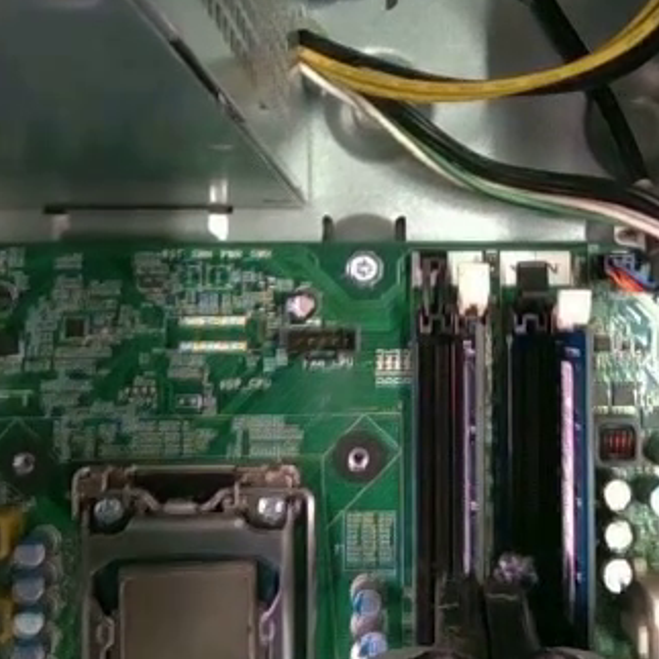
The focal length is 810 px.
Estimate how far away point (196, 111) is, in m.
0.10
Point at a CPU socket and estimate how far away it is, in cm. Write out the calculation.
Pixel: (196, 580)
Endpoints: (83, 608), (315, 598)
Size in pixels = √((315 - 83)² + (608 - 598)²) = 232 px
True size ≈ 5.1 cm
Distance = focal length × true size / size in pixels = 810 × 5.1 / 232 = 17.8 cm
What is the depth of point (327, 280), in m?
0.19
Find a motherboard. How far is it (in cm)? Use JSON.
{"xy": [96, 482], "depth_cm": 17.9}
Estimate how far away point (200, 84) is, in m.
0.09
